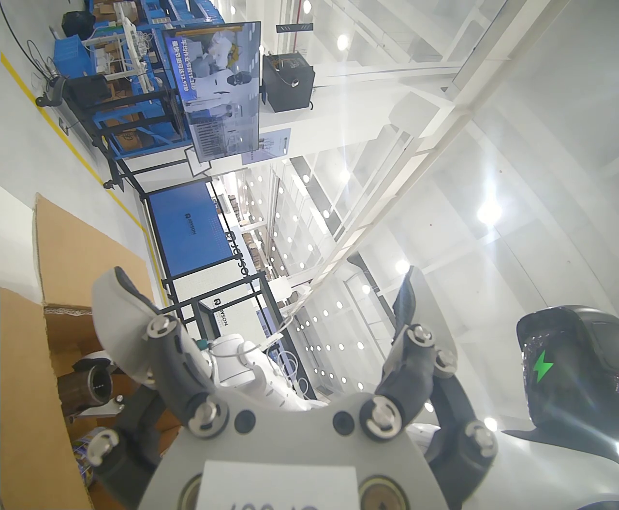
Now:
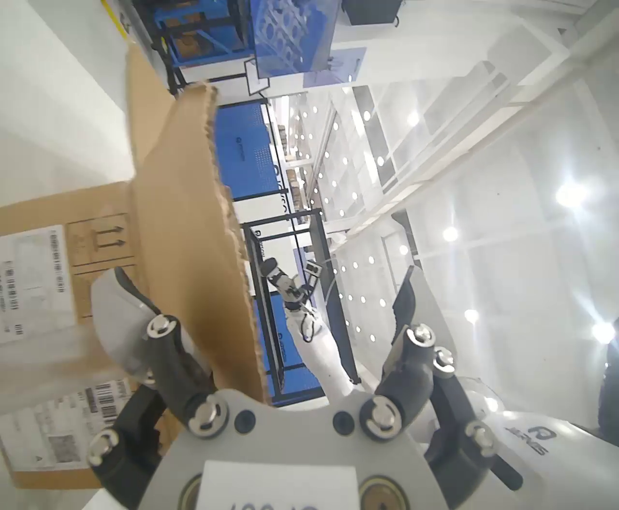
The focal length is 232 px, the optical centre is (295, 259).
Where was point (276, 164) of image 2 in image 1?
[228, 231]
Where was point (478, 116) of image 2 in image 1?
[395, 166]
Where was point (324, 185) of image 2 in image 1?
[281, 242]
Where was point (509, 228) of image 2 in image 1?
[449, 251]
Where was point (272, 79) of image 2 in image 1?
[212, 161]
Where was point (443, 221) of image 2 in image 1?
[393, 256]
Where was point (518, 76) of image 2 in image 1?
[418, 130]
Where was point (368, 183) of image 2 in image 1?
[320, 234]
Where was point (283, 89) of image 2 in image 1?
[224, 168]
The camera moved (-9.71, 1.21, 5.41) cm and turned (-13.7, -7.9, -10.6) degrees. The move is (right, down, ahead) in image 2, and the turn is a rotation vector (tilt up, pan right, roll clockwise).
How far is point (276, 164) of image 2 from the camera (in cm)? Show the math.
Same point in image 1: (228, 231)
Lens distortion: small
With the camera's turn undone = (228, 231) rotated by (13.7, 7.9, 10.6) degrees = (270, 164)
Disparity in x = 270 - 276 = -6 px, too small to triangulate
Depth ≈ 342.1 cm
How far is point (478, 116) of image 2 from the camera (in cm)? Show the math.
Same point in image 1: (395, 166)
Lens distortion: too large to triangulate
Depth ≈ 358.9 cm
